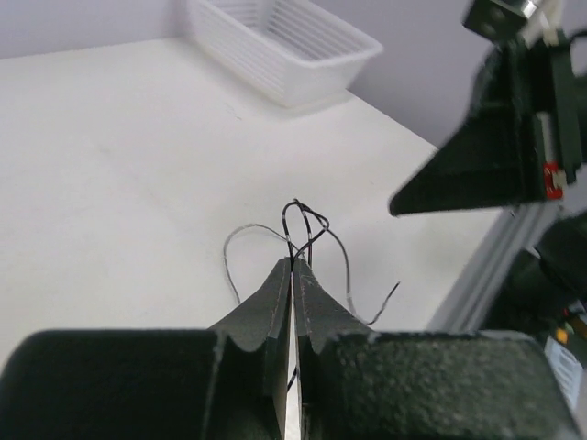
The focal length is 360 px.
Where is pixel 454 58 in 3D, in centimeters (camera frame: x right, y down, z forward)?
(29.9, -31.5, 67.0)

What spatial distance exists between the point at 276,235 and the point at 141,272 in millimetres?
158

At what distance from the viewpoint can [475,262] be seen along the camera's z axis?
0.506m

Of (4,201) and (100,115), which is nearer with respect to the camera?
(4,201)

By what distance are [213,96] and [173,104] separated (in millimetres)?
74

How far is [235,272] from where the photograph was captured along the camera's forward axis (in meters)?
0.388

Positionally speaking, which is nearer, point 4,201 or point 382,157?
point 4,201

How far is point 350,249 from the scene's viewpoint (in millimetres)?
455

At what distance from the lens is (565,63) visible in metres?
0.198

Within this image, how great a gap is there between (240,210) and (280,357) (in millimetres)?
394

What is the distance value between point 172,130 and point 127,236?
0.683 ft

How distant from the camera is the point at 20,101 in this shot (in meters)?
0.484

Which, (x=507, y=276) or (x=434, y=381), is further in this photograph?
(x=507, y=276)

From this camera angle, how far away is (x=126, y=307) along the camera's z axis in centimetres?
33.1

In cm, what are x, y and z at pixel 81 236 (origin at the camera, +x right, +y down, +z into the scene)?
(-22.2, 1.2, 36.9)

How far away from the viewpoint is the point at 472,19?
0.844ft

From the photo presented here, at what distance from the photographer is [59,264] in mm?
343

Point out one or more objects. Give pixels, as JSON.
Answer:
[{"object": "cables", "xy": [303, 220]}]
